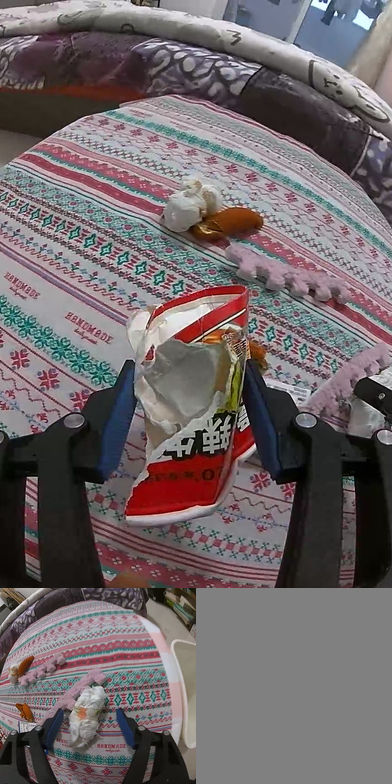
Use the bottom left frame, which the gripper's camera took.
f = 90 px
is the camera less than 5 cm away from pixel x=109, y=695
no
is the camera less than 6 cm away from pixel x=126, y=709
no
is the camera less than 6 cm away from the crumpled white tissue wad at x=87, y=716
no
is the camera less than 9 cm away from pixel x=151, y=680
no
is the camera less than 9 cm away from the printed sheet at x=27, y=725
no
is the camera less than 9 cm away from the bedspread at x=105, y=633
no
